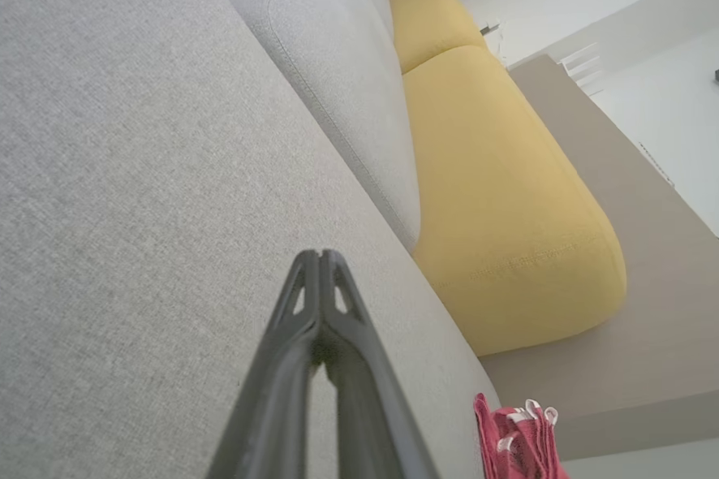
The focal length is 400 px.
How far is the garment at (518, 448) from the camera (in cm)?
45.4
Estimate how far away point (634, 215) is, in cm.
100.1
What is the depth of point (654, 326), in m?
0.807
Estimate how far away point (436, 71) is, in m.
1.465
